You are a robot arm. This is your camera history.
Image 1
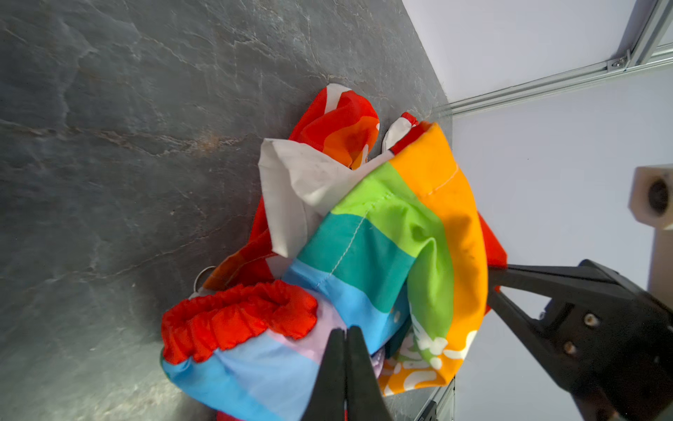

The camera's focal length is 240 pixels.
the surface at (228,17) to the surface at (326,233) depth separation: 55 mm
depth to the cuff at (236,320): 99 mm
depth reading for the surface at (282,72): 207 mm
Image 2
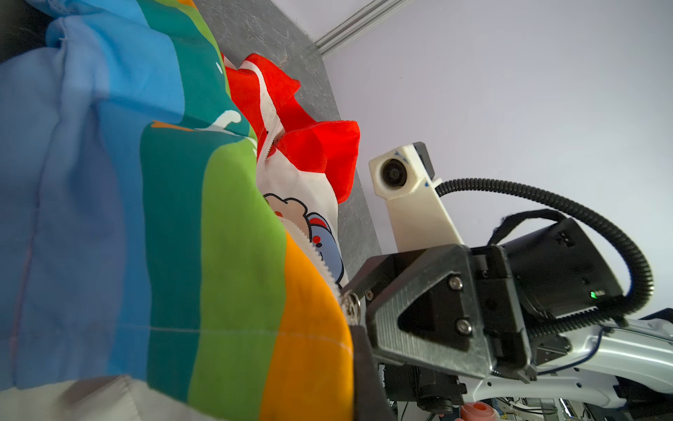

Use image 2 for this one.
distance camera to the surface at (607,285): 153 mm
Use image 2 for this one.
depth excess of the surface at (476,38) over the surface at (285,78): 285 mm
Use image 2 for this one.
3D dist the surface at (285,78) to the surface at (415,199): 245 mm
